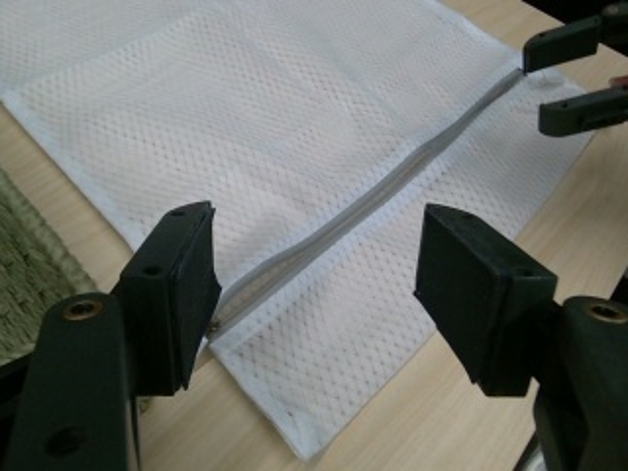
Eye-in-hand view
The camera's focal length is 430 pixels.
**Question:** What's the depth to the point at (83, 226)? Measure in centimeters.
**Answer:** approximately 24.8 cm

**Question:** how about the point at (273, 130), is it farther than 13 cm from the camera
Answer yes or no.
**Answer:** yes

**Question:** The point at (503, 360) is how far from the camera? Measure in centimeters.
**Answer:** approximately 8.0 cm

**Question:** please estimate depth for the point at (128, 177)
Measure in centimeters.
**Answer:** approximately 26.8 cm

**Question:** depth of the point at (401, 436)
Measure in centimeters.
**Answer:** approximately 21.8 cm

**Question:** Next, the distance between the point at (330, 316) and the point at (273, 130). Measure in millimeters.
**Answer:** approximately 145 mm

